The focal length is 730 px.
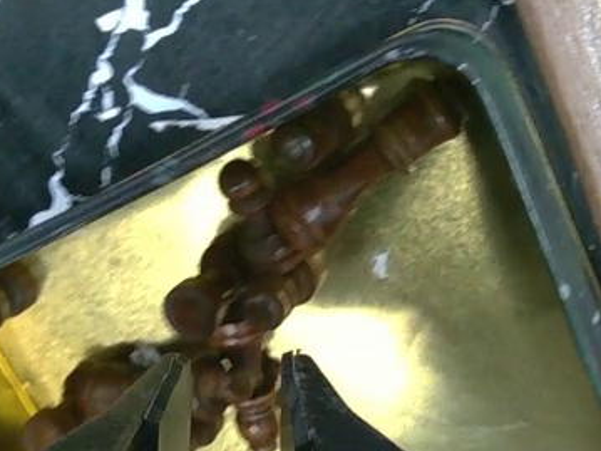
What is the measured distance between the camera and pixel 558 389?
0.579ft

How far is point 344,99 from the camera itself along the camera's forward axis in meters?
0.160

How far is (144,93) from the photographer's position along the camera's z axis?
7.34 inches

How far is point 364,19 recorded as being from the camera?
0.546 feet

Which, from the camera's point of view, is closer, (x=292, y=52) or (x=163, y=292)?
(x=292, y=52)

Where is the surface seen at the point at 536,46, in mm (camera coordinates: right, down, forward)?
(42, -32, 136)

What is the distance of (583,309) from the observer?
0.118m

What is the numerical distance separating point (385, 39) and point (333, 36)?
1.2cm

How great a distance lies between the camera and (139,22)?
0.181 meters

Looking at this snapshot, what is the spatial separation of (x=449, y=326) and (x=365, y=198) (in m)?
0.038

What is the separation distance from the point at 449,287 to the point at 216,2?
0.286 feet

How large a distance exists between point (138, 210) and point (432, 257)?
78 millimetres

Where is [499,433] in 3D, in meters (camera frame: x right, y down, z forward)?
(0.051, 0.053, 0.185)

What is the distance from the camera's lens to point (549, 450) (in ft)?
0.597

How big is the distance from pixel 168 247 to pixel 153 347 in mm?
32

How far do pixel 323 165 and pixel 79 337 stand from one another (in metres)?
0.099

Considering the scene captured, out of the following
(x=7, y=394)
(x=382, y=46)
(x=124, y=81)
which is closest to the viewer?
(x=382, y=46)

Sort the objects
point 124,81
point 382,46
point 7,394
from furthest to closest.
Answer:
point 7,394
point 124,81
point 382,46

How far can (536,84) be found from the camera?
0.139 metres

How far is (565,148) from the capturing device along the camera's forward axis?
0.141m

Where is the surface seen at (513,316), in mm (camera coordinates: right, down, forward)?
(50, 22, 174)

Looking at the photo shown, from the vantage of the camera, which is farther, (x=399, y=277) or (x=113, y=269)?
(x=113, y=269)
